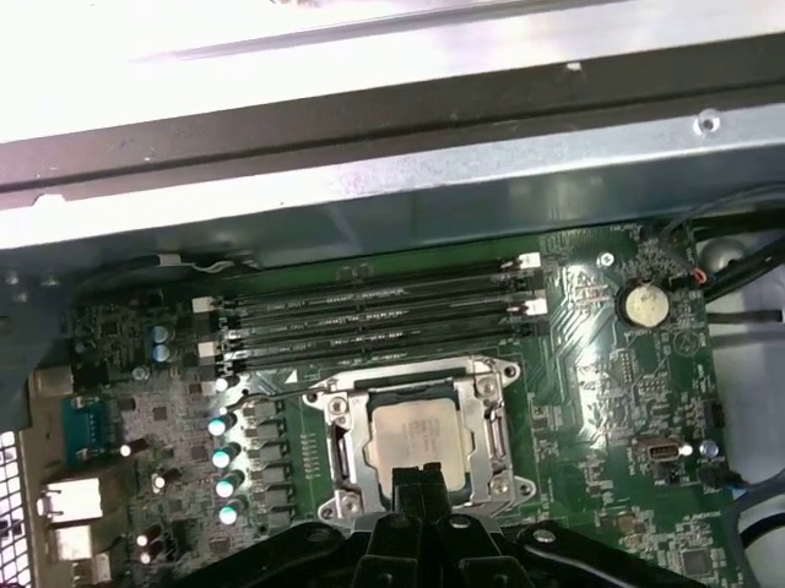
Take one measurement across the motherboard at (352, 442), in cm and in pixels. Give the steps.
Physical span ≈ 28.0 cm
Edges: (130, 468), (717, 401)
Span in pixels = √((717 - 130)² + (468 - 401)²) = 591 px
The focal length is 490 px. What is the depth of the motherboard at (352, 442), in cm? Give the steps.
Depth = focal length × physical span / span in pixels = 490 × 28.0 / 591 = 23.2 cm
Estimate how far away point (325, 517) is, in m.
0.227
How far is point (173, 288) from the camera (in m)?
0.235
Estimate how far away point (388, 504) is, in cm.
22.1
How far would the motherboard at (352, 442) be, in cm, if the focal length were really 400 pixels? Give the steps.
Depth = focal length × physical span / span in pixels = 400 × 28.0 / 591 = 19.0 cm
